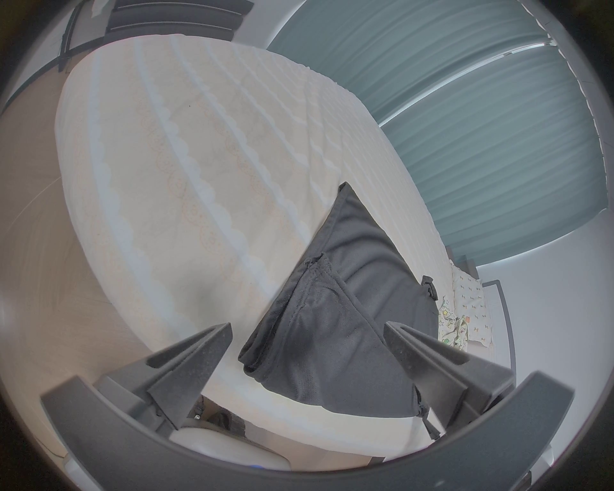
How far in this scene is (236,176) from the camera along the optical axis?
15.9 centimetres

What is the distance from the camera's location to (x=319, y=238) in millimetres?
201

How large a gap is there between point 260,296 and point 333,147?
0.33 metres

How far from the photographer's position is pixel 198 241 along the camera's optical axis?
120mm

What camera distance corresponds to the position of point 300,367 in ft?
0.43

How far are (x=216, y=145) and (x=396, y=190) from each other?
60.4 centimetres

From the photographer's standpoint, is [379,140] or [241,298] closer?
[241,298]

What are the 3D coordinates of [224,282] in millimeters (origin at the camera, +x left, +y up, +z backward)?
(66, -30, -125)

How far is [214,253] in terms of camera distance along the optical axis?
0.414ft

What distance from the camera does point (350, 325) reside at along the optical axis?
184 millimetres

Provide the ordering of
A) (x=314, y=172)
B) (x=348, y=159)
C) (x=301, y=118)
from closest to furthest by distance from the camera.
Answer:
(x=314, y=172) → (x=301, y=118) → (x=348, y=159)

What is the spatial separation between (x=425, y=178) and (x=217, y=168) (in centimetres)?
171.9

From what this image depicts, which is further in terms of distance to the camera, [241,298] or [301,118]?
[301,118]

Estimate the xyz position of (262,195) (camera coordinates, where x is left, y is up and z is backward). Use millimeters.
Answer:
(47, 55, -175)

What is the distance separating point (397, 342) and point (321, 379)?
11.2cm

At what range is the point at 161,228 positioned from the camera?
0.340 ft

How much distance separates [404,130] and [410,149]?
17.4cm

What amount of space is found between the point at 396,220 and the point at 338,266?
1.114 ft

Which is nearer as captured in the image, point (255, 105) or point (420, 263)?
point (255, 105)

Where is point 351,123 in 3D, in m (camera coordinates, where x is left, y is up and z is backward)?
(-0.163, 0.438, -0.505)

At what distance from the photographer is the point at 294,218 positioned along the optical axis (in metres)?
0.20

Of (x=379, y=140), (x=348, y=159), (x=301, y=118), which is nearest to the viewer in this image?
(x=301, y=118)

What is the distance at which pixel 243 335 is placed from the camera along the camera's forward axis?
0.397ft
